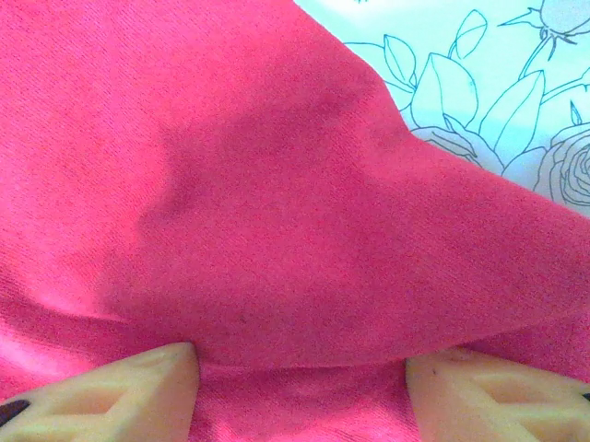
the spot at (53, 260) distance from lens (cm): 8.8
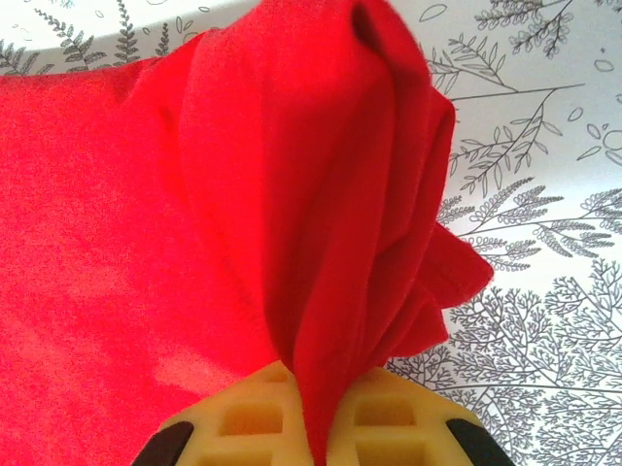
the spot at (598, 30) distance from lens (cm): 14.6
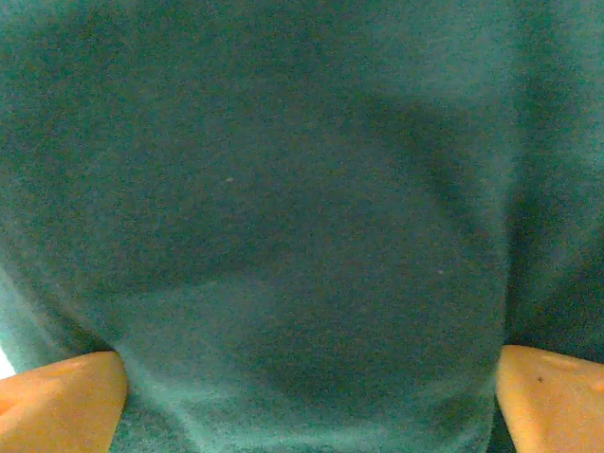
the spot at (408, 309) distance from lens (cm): 8.4
